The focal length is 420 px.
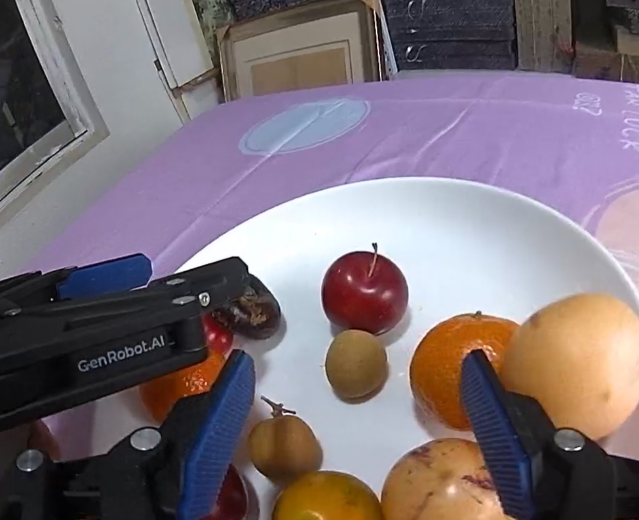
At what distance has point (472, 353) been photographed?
0.109 meters

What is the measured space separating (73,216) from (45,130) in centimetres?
32.5

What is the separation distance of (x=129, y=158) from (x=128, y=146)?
4.0cm

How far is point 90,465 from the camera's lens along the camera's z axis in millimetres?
72

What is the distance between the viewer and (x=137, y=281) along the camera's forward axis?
22.1cm

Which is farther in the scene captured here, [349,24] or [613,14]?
[349,24]

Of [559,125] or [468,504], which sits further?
[559,125]

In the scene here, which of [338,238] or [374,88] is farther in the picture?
[374,88]

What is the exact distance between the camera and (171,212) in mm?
409

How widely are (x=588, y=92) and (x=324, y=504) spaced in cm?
45.6

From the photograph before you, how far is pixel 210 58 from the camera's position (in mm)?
1447

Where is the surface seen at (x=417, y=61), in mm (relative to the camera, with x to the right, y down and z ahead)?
(297, -621, 1174)

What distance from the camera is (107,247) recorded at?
40.2 cm

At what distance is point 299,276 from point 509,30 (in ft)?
3.596

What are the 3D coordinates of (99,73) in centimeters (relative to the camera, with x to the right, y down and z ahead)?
(-74.4, -60.7, 114.7)

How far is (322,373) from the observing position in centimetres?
19.9

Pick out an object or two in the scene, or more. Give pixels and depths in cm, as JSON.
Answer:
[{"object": "plate", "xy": [498, 214], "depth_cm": 21.1}]

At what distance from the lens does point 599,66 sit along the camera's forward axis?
0.831m
